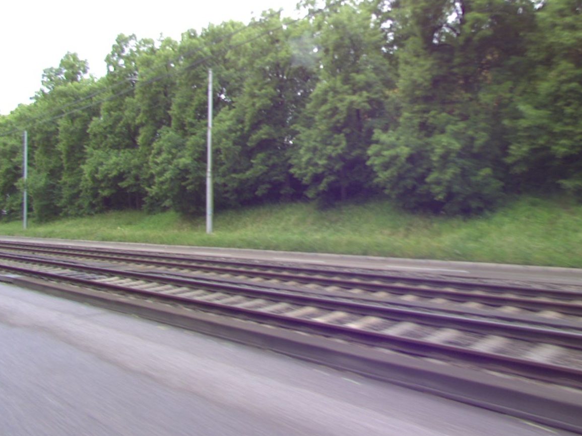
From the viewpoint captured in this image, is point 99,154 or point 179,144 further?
point 99,154

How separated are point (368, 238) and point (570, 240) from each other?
9.18 metres

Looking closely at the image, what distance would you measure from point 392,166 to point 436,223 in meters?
3.35

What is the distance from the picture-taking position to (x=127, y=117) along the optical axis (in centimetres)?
4693

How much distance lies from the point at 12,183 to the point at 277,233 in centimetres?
5437

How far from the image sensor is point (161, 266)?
1638 centimetres

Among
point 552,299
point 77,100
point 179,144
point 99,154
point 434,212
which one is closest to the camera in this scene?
point 552,299

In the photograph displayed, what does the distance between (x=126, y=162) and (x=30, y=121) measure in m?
20.0

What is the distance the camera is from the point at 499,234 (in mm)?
19814

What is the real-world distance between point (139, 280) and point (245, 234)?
1757cm

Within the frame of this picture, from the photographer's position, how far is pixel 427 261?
20032mm

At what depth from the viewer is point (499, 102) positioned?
2181 centimetres

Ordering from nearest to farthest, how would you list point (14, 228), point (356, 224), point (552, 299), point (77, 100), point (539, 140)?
point (552, 299) → point (539, 140) → point (356, 224) → point (77, 100) → point (14, 228)

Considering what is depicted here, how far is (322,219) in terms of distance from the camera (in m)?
28.8

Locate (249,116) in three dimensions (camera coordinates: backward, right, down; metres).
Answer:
(-32.91, -2.63, -6.39)

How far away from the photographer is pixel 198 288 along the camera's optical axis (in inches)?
438

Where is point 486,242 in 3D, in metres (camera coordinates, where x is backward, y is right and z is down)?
(-19.78, 7.95, 0.97)

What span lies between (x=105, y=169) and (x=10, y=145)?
29.3 m

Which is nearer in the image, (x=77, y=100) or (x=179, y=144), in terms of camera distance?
(x=179, y=144)

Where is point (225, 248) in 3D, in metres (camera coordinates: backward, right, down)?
(-29.78, -3.69, 1.75)

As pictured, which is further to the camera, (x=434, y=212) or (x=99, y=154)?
(x=99, y=154)

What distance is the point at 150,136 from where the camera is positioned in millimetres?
44278

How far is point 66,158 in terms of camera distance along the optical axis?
5525 centimetres
